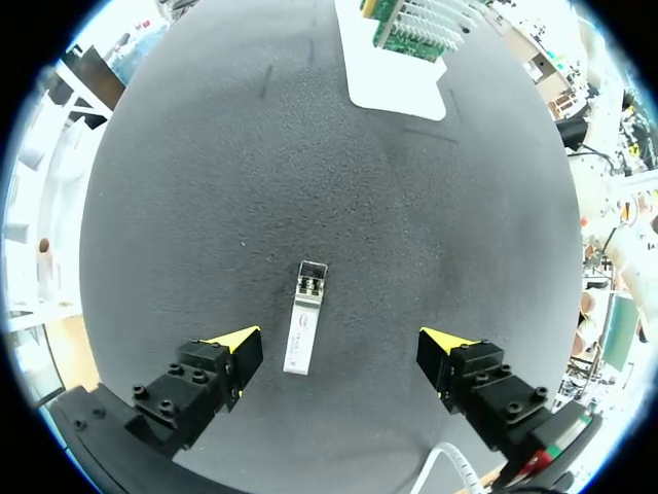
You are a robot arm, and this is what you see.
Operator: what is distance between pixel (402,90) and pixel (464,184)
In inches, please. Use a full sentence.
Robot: The actual distance between pixel (402,90) and pixel (464,184) is close to 3.6 inches.
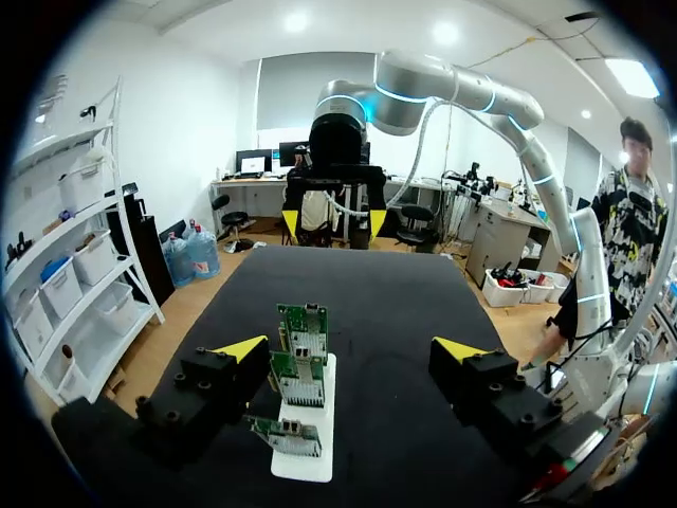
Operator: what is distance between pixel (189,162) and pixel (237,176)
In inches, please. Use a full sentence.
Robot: The actual distance between pixel (189,162) and pixel (237,176) is close to 31.0 inches.
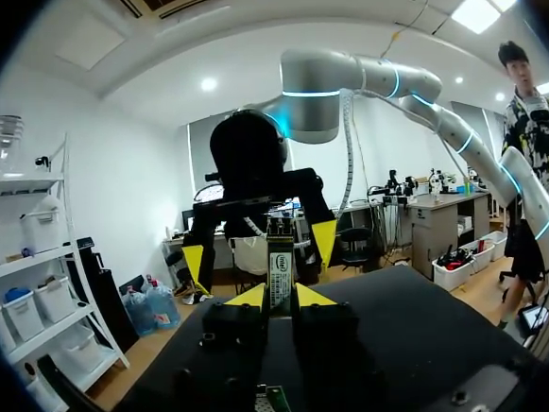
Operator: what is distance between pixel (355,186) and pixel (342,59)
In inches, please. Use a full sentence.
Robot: The actual distance between pixel (355,186) and pixel (342,59) is close to 110.2 inches.
